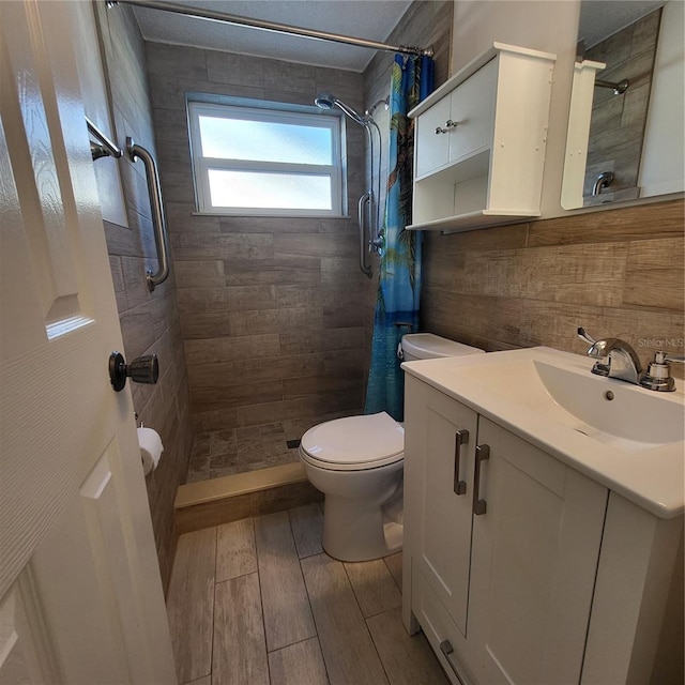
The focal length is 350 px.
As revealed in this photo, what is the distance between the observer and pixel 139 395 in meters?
1.23

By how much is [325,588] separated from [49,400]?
1.33 m

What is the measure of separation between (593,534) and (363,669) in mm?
959

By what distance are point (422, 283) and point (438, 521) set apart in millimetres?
1182

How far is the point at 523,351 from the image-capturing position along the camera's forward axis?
3.65 ft

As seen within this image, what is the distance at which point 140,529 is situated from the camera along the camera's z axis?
73cm

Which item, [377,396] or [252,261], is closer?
[377,396]

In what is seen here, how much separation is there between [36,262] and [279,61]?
2353 mm

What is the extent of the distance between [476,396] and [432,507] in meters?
0.39

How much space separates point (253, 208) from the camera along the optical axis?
2.31 metres

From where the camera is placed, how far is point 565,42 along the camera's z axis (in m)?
1.02

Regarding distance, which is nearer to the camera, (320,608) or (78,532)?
(78,532)

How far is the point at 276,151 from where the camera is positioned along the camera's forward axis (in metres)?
2.33

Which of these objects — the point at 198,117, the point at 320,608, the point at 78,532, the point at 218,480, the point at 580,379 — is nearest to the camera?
the point at 78,532

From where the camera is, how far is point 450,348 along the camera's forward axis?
1.46 m

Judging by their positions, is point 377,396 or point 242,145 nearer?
point 377,396

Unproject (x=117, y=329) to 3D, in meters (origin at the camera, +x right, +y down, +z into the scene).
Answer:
(-0.45, -0.03, 0.69)

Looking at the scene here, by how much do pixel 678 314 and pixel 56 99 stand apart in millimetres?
1269

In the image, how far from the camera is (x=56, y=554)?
40 cm

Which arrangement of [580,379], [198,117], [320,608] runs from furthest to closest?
1. [198,117]
2. [320,608]
3. [580,379]

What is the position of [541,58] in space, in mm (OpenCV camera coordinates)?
(600, -858, 1045)

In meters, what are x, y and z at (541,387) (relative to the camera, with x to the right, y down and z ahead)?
(0.57, 0.13, 1.00)

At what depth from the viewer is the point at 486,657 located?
80cm
